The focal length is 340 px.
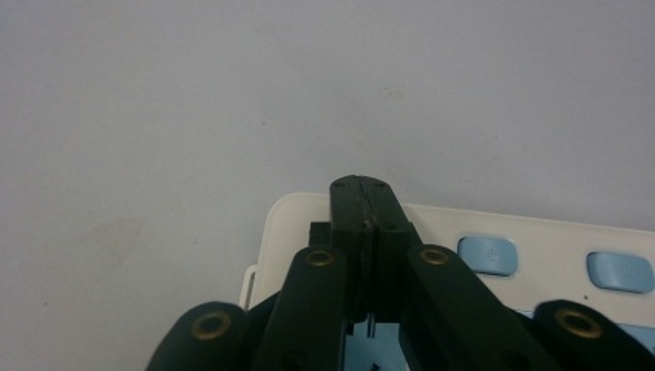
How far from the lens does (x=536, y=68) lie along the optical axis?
169mm

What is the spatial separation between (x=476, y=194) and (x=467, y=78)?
62 mm

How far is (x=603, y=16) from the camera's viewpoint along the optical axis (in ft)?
0.591

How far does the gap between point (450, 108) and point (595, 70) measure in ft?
0.259

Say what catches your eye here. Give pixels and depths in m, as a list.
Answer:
- white box (539, 231): 0.110 m

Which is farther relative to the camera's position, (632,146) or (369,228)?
(632,146)

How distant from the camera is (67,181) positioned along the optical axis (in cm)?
15.2

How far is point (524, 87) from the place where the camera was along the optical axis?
165mm

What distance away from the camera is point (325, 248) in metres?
0.075

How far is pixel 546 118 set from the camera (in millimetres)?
158

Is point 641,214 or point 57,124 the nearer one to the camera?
point 641,214

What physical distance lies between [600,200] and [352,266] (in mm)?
130

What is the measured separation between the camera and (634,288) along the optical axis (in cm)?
10.1

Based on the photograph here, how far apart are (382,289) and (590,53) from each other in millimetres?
180

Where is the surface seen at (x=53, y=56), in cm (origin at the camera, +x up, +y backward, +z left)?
(6.9, -17.8, 14.6)

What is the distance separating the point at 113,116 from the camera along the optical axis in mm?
164

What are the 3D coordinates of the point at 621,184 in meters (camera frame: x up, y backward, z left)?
(0.000, -0.146, -0.129)

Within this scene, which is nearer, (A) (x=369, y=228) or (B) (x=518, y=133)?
(A) (x=369, y=228)
